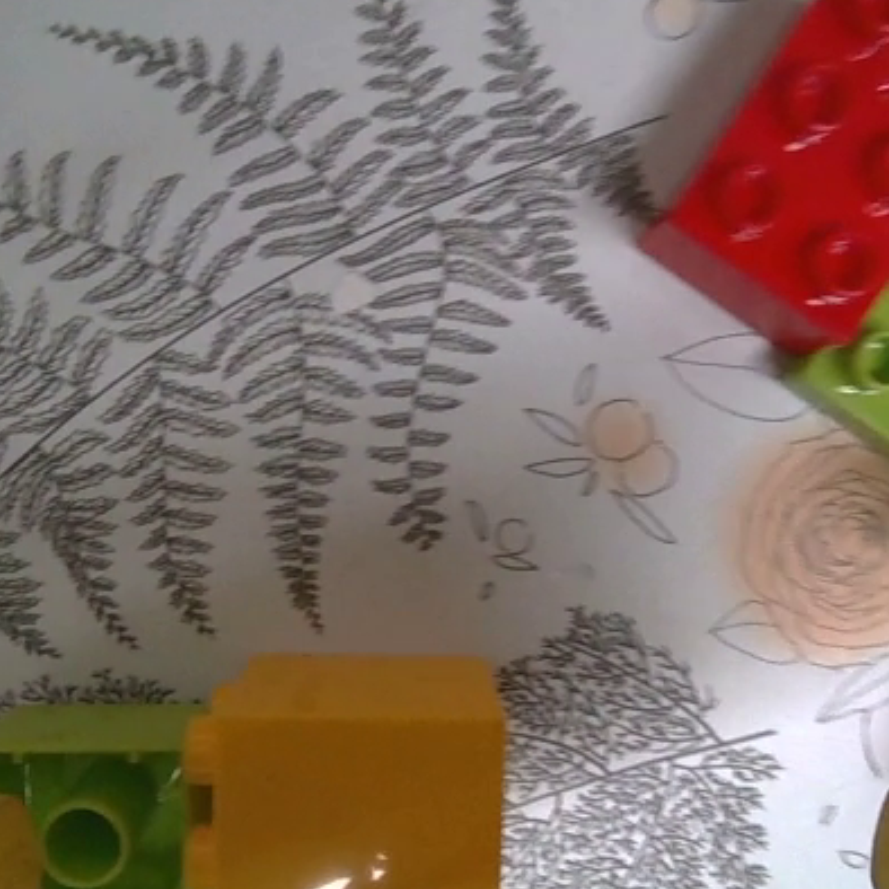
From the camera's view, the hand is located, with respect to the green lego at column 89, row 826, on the right.
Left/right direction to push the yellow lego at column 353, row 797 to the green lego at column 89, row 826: left.
